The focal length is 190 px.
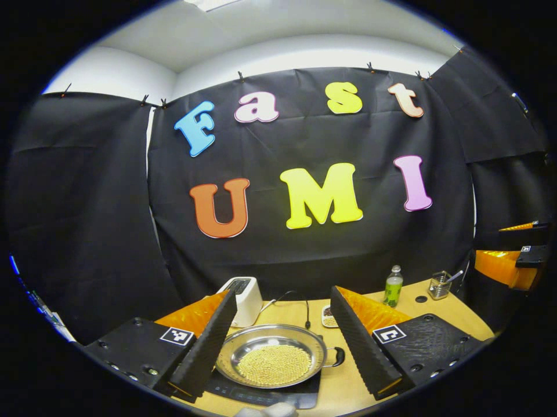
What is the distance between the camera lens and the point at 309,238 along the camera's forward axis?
2.510 ft

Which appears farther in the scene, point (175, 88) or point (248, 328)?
point (175, 88)

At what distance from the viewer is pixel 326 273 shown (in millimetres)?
748

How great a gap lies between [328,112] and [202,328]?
949 millimetres

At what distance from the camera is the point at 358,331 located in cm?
7.0

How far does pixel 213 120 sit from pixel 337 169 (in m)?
0.670

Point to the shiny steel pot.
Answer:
(271,362)

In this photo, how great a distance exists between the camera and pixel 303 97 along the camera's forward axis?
30.10 inches

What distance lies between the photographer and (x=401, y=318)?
0.232ft

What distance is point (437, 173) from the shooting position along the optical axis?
2.093ft

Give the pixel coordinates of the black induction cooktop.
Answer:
(288,397)

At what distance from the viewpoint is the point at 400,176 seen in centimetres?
70.6

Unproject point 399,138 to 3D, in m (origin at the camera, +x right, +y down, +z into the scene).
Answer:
(0.583, -0.396, 0.702)

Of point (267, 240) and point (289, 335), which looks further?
point (267, 240)

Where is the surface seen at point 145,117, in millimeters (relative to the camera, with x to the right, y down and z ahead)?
(-805, -623, 770)

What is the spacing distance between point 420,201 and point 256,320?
0.904 metres

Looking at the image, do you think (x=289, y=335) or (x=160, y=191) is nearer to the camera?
(x=289, y=335)

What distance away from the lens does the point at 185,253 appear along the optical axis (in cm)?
81.4

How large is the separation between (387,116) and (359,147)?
0.279 metres
